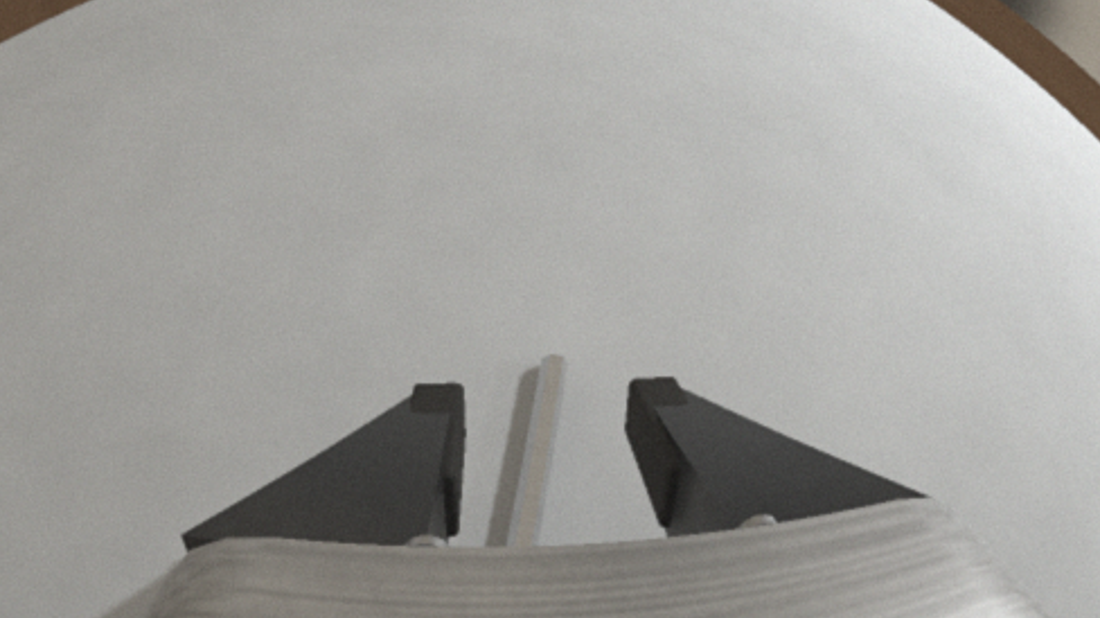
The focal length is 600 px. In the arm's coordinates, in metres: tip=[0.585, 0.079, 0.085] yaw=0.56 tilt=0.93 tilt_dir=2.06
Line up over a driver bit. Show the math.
Driver bit: at (537, 454)
Spot straight below the gripper: (521, 470)
Error right in the image ≈ 0.004 m
Error up in the image ≈ 0.004 m
Image right, in the arm's axes = (cos(yaw), sin(yaw)) = (cos(0.56), sin(0.56)) = (0.847, 0.531)
Image up, in the arm's axes = (-sin(yaw), cos(yaw)) = (-0.531, 0.847)
Move = error right × image right + error up × image up = 0.004 × (0.847, 0.531) + 0.004 × (-0.531, 0.847) = (0.001, 0.006) m
New position = tip + move = (0.585, 0.079) + (0.001, 0.006) = (0.586, 0.085) m
Length of the move = √(0.001² + 0.006²) = 0.006 m
Lined up to begin with (within 0.02 m)? 0.006 < 0.02, so yes
